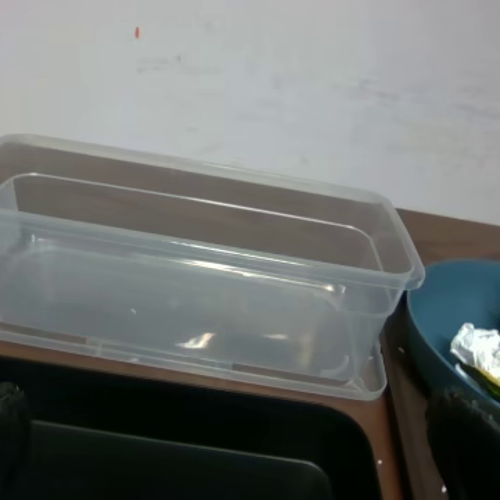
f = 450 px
Question: Suppose two copies of the black tray at (128,415) slid sideways at the same speed in opposite directions. Which way, left or right, is the one that exits the photo last going?
Answer: right

Question: Was the camera aimed too far left to have the blue bowl at (489,293) centred?
Answer: yes

